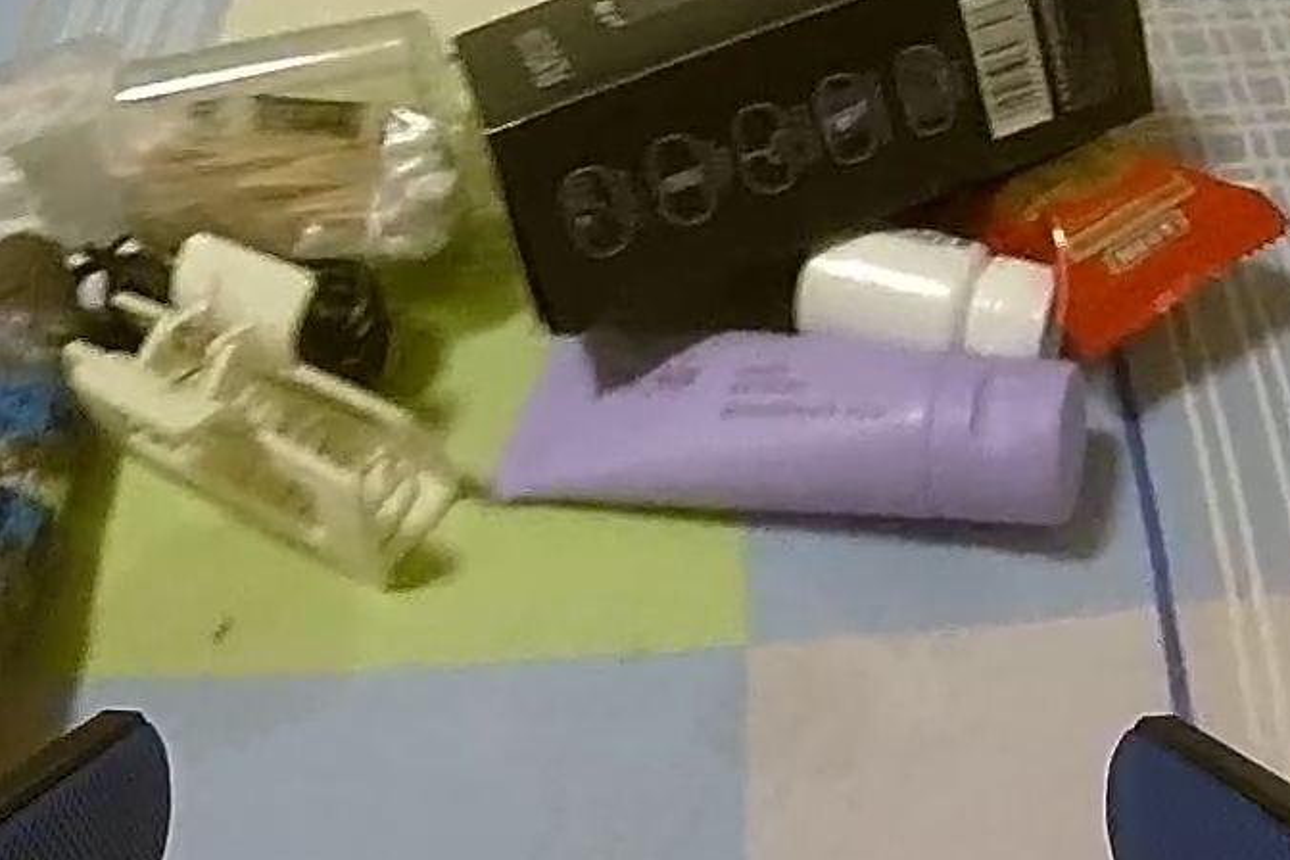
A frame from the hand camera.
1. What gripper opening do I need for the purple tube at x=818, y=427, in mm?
32 millimetres
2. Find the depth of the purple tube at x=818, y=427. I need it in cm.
24.9 centimetres
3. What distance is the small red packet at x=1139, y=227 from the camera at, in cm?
25.1 centimetres
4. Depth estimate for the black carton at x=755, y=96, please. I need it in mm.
249 millimetres
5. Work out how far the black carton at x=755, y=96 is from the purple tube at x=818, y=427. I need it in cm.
5.9 centimetres
